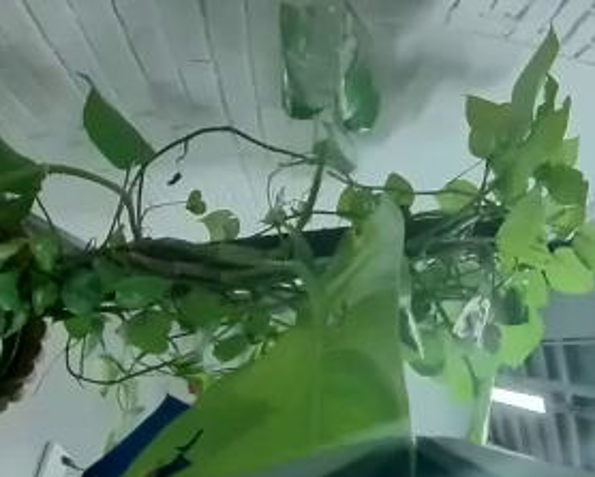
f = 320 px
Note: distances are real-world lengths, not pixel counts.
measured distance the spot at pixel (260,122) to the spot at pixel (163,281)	0.478m
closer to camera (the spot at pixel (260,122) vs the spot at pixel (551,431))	The spot at pixel (260,122)
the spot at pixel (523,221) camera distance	0.426m
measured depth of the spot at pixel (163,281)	0.429m
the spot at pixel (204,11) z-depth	0.490m
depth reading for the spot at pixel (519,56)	0.542m
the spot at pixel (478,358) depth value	0.456m
